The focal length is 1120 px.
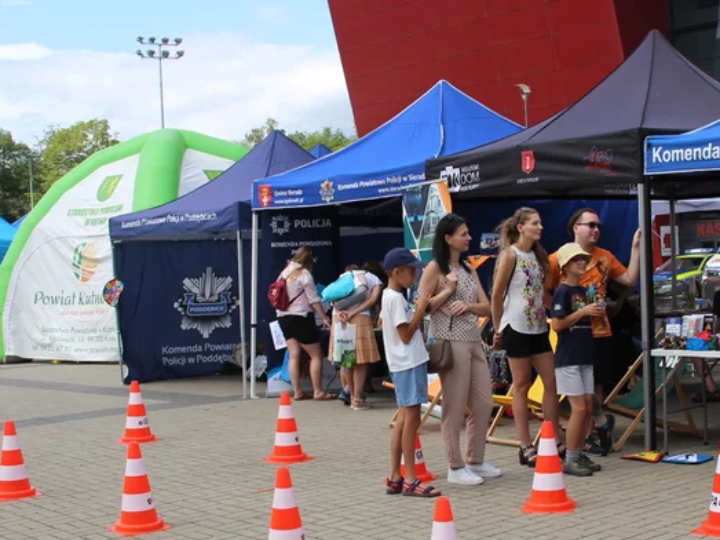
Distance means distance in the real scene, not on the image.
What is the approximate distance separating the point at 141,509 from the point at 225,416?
5823 mm

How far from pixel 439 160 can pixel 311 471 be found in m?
3.71

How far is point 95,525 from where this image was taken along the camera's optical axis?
25.2 ft

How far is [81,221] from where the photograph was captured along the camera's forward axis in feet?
70.6

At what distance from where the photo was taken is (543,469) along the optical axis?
7319 mm

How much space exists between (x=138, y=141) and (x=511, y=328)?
46.6 feet

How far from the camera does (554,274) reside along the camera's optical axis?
878 centimetres

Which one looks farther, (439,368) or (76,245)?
(76,245)

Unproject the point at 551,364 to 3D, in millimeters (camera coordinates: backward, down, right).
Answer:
(-8379, 716, 1455)

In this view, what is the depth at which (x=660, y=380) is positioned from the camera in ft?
33.3

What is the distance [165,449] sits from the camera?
1084 cm

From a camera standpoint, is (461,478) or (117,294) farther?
(117,294)

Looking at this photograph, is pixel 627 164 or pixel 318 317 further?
pixel 318 317

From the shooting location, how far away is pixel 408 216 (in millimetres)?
11863

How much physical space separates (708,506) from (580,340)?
5.39 feet

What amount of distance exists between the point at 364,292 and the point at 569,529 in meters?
5.88

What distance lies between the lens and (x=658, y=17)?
121ft

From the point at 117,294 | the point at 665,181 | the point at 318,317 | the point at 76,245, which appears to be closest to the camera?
the point at 665,181

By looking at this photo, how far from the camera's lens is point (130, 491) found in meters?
7.39

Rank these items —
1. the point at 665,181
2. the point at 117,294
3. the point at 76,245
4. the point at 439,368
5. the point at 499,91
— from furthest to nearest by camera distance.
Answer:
1. the point at 499,91
2. the point at 76,245
3. the point at 117,294
4. the point at 665,181
5. the point at 439,368

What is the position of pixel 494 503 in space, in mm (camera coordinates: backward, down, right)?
(-7611, 1617, 934)

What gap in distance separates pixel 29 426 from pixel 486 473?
262 inches

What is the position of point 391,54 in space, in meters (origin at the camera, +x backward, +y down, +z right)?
(-43.16, -8.17, 1.25)
